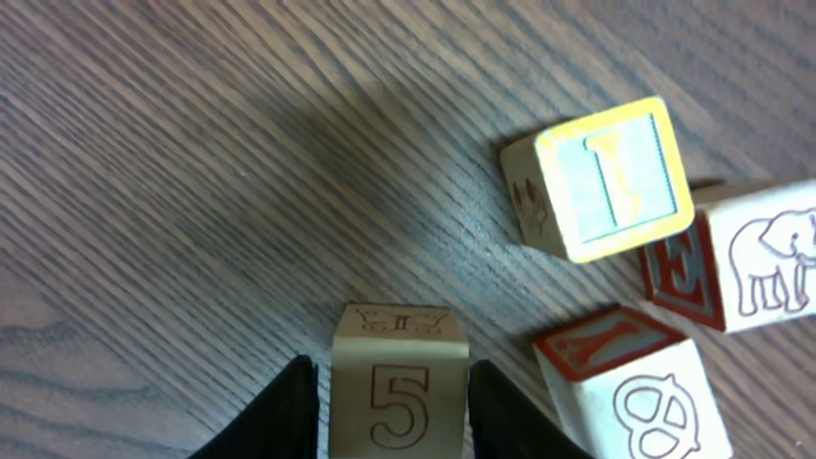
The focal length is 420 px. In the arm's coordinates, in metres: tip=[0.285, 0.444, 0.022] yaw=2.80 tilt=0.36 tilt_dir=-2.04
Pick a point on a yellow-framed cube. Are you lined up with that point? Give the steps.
Yellow-framed cube: at (612, 179)
Spot straight below the gripper: (403, 379)
Offset right in the picture ≈ 0.044 m
Offset up in the picture ≈ 0.045 m
Picture right, in the arm's axes = (cos(yaw), sin(yaw)) = (cos(2.80), sin(2.80)) = (-0.942, 0.335)
Picture up, in the arm's axes = (-sin(yaw), cos(yaw)) = (-0.335, -0.942)
Move = offset right * picture right + offset up * picture up = 0.044 * (-0.942, 0.335) + 0.045 * (-0.335, -0.942) = (-0.057, -0.028) m
Goal = tip + move = (0.285, 0.444) + (-0.057, -0.028) = (0.228, 0.416) m
Length of the move = sqrt((-0.057)^2 + (-0.028)^2) = 0.064 m
Lined up (within 0.02 m)? 0.064 >= 0.02, so no
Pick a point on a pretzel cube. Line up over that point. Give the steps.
Pretzel cube: at (638, 395)
Spot straight below the gripper: (403, 379)
Offset right in the picture ≈ 0.052 m
Offset up in the picture ≈ -0.003 m
Picture right, in the arm's axes = (cos(yaw), sin(yaw)) = (cos(2.80), sin(2.80)) = (-0.942, 0.335)
Picture up, in the arm's axes = (-sin(yaw), cos(yaw)) = (-0.335, -0.942)
Move = offset right * picture right + offset up * picture up = 0.052 * (-0.942, 0.335) + (-0.003) * (-0.335, -0.942) = (-0.048, 0.020) m
Goal = tip + move = (0.285, 0.444) + (-0.048, 0.020) = (0.237, 0.464) m
Length of the move = sqrt((-0.048)^2 + 0.020^2) = 0.052 m
Lined up to begin with (within 0.02 m)? 0.052 >= 0.02, so no
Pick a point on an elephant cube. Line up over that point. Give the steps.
Elephant cube: at (765, 260)
Spot straight below the gripper: (403, 379)
Offset right in the picture ≈ 0.078 m
Offset up in the picture ≈ 0.028 m
Picture right, in the arm's axes = (cos(yaw), sin(yaw)) = (cos(2.80), sin(2.80)) = (-0.942, 0.335)
Picture up, in the arm's axes = (-sin(yaw), cos(yaw)) = (-0.335, -0.942)
Move = offset right * picture right + offset up * picture up = 0.078 * (-0.942, 0.335) + 0.028 * (-0.335, -0.942) = (-0.083, 0.000) m
Goal = tip + move = (0.285, 0.444) + (-0.083, 0.000) = (0.202, 0.444) m
Length of the move = sqrt((-0.083)^2 + 0.000^2) = 0.083 m
Lined up to begin with (within 0.02 m)? 0.083 >= 0.02, so no
